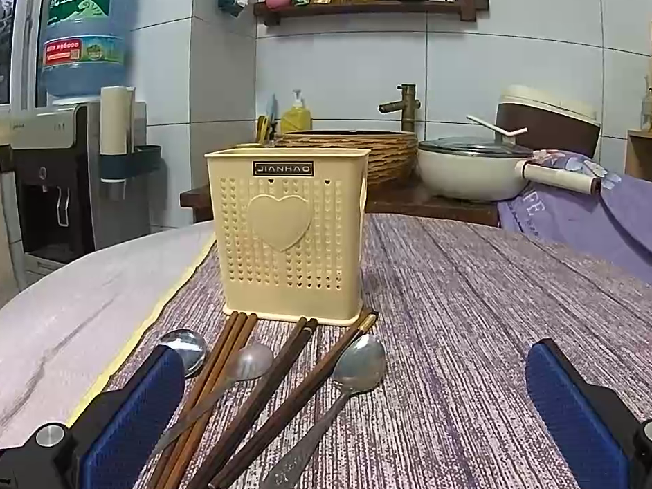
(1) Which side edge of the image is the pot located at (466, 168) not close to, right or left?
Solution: Left
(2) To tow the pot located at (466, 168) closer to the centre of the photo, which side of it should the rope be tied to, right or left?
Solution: Left
